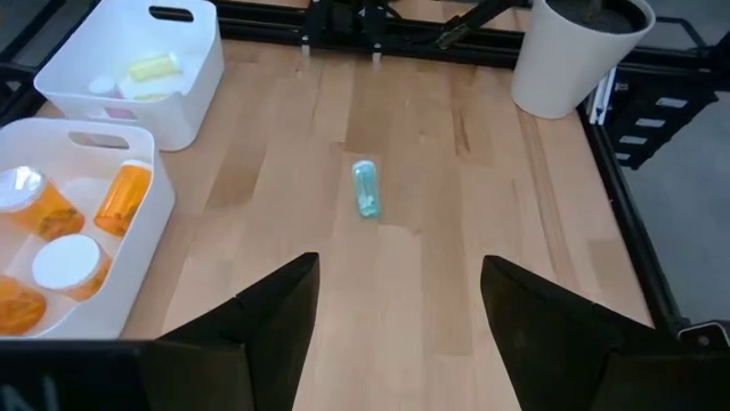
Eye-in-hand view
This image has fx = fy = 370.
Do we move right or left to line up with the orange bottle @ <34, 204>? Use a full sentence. In the photo, the orange bottle @ <34, 204> is found to the left of the gripper.
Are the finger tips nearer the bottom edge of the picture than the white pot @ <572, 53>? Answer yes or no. Yes.
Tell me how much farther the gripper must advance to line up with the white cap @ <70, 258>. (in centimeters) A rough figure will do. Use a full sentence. The fingertips would come level with the white cap @ <70, 258> after a forward move of 16 cm.
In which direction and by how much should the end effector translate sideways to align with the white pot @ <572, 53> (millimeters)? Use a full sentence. Lining my fingers up with the white pot @ <572, 53> takes a sideways move of 228 mm right.
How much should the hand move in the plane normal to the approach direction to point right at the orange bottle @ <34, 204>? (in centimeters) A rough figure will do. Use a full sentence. In the end effector's frame, pointing the fingers straight at the orange bottle @ <34, 204> calls for a shift of 30 cm left and 5 cm down.
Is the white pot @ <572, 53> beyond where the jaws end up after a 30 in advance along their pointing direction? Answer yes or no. no
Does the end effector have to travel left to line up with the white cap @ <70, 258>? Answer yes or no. yes
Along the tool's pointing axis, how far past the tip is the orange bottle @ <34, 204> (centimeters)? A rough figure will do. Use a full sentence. The approach-axis offset between the TCP and the orange bottle @ <34, 204> is 20 cm.
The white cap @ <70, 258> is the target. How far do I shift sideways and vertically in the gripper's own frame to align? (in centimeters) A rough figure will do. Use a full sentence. To center the white cap @ <70, 258> on the tool axis, the gripper moves 24 cm left and 8 cm down.
